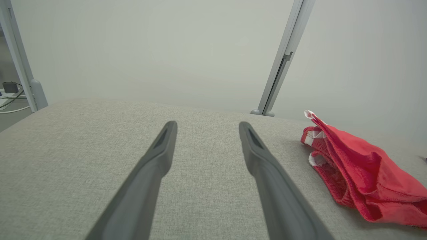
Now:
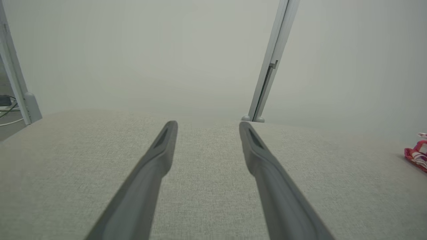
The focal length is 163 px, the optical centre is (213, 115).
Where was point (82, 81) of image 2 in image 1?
[88, 68]
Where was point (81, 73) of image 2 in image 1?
[87, 60]
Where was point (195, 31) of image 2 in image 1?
[207, 18]
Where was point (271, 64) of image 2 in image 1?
[284, 55]
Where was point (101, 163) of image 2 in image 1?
[108, 155]
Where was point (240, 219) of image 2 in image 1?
[259, 222]
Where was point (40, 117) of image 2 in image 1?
[46, 105]
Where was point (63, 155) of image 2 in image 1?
[69, 145]
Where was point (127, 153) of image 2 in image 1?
[136, 145]
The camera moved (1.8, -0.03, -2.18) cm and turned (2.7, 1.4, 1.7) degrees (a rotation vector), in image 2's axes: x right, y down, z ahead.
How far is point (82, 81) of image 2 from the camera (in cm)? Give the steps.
Match in image 1: (88, 68)
Lens distortion: small
With the camera's turn undone = (88, 68) rotated by (-2.7, -1.4, -1.7) degrees = (82, 79)
Disparity in y = 79 - 81 = -2 px, too small to triangulate
Depth ≈ 66.0 cm
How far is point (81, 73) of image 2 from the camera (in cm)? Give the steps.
Match in image 1: (87, 60)
Lens distortion: small
With the camera's turn undone = (87, 60) rotated by (-2.7, -1.4, -1.7) degrees = (81, 71)
Disparity in y = 71 - 73 = -2 px, too small to triangulate
Depth ≈ 64.4 cm
